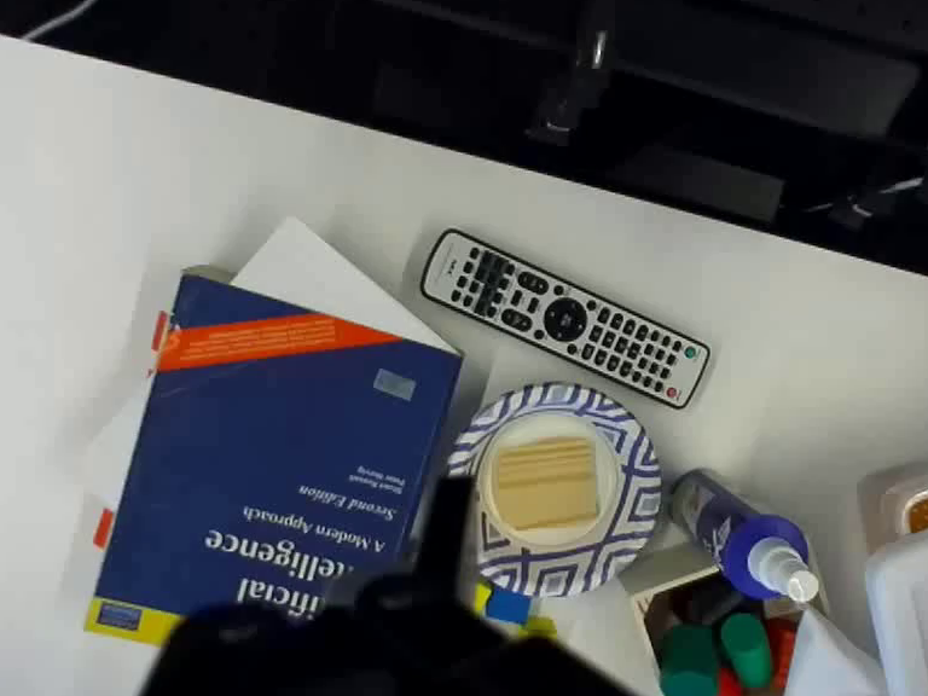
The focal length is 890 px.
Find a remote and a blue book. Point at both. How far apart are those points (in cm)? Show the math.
Remote: pixel (564, 318), depth ~ 60.6 cm
Blue book: pixel (284, 457), depth ~ 56.8 cm
Difference in the image plane ~ 20.3 cm
Depth difference = 60.6 - 56.8 = 3.8 cm
Total distance = sqrt(difference in the image plane**2 + depth difference**2) = sqrt(20.3**2 + 3.8**2) = 20.7 cm
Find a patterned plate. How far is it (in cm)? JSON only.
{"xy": [551, 576], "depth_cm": 62.7}
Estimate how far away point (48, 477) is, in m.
0.59
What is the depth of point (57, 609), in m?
0.61
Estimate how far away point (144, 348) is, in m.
0.59
